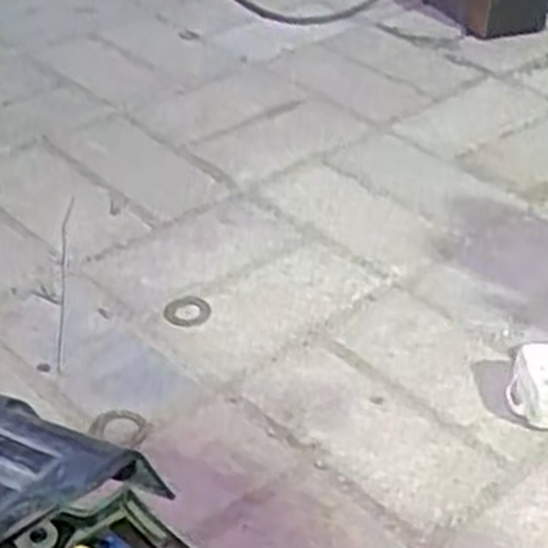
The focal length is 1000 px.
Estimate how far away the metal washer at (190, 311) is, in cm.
84.1
